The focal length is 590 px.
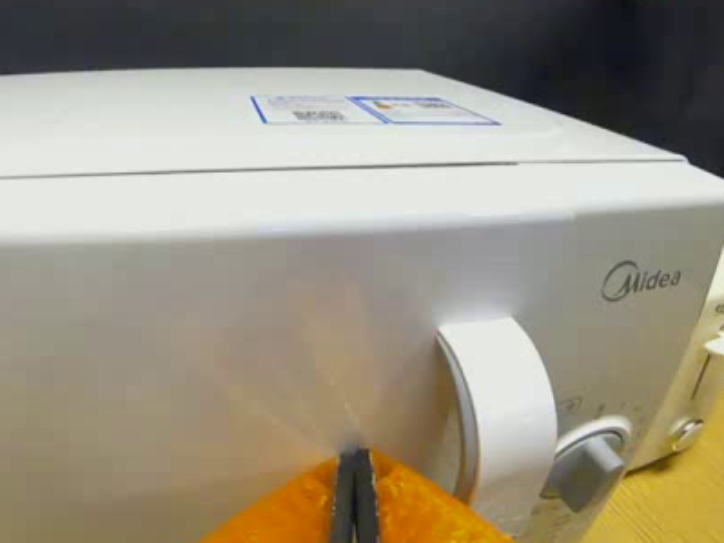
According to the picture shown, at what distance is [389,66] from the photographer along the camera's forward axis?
548mm

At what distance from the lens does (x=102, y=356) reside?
111mm

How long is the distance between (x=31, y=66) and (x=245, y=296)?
18.56 inches

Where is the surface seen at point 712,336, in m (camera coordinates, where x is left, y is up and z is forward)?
(-0.188, -0.045, 0.272)

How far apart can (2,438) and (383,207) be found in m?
0.108

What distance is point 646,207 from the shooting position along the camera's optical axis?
13.9 cm

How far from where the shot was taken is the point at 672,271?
0.503 ft

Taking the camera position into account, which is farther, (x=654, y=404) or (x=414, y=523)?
(x=654, y=404)

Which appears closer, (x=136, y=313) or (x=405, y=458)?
(x=136, y=313)

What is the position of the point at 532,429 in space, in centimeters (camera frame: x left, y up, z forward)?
(-3.8, -4.2, 12.4)

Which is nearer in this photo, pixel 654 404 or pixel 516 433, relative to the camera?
pixel 516 433

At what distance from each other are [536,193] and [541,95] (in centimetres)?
54.0

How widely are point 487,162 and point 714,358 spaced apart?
225 millimetres

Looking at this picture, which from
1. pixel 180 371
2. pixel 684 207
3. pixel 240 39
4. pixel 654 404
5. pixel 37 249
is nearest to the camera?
pixel 37 249

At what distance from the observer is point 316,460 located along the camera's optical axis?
0.142 meters

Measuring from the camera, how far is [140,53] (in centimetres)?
46.9

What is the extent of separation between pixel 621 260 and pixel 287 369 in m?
0.091

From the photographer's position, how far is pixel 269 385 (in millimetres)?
126

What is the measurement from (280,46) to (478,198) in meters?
0.460

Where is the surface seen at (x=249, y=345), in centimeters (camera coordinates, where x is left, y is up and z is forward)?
(2.4, -1.8, 12.0)

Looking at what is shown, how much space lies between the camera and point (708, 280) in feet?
0.533

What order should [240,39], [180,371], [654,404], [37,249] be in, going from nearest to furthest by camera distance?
[37,249]
[180,371]
[654,404]
[240,39]

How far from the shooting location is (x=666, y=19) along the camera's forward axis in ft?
1.988
